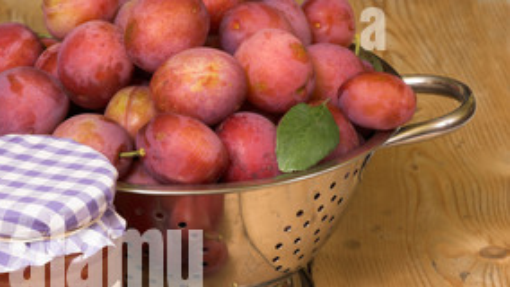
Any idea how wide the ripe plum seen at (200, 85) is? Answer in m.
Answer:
0.047m.
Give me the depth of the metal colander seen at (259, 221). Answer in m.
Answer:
1.079m.
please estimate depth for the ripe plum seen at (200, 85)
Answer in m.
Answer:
1.063m.
